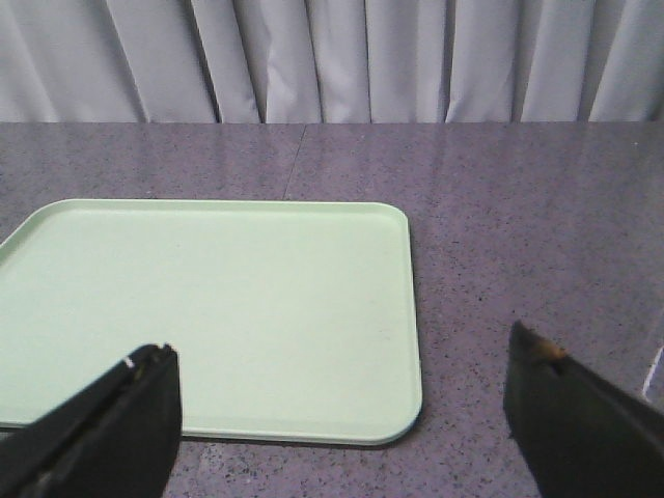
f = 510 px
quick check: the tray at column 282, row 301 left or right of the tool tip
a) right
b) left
b
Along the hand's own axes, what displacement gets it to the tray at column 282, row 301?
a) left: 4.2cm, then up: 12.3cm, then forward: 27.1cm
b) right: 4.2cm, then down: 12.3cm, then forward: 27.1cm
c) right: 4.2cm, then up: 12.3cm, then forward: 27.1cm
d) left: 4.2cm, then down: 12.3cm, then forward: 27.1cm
d
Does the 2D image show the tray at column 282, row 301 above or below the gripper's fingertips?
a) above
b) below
a
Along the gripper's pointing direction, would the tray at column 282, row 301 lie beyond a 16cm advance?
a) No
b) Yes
b
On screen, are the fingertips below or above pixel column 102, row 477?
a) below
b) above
b
